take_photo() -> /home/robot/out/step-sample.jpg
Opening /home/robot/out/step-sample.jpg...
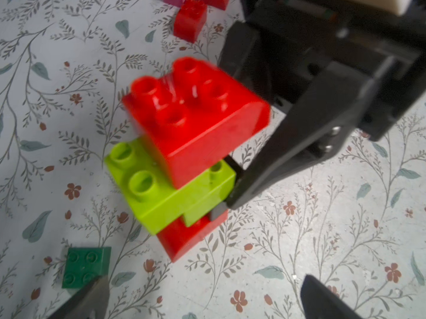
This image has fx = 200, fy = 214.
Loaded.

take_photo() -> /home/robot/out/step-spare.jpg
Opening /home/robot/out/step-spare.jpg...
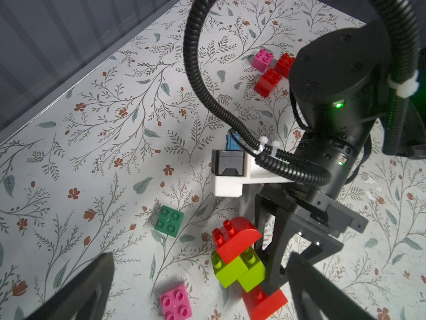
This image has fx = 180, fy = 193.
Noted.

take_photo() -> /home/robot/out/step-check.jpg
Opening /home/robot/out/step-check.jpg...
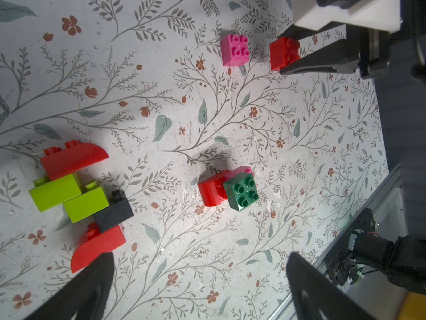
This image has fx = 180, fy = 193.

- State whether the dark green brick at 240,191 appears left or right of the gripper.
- right
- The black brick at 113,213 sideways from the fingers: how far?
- left by 7.9 cm
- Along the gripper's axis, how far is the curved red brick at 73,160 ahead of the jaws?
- about 7.5 cm
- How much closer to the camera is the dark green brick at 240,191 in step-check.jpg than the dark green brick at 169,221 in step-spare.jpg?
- 4.2 cm
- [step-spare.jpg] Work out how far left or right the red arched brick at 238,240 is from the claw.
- right by 4.3 cm
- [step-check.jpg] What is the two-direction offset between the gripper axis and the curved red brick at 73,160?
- left by 10.8 cm; up by 1.7 cm
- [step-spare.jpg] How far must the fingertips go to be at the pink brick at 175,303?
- about 16.3 cm
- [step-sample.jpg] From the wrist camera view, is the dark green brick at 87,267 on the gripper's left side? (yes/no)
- yes
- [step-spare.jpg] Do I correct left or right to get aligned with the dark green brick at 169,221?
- left
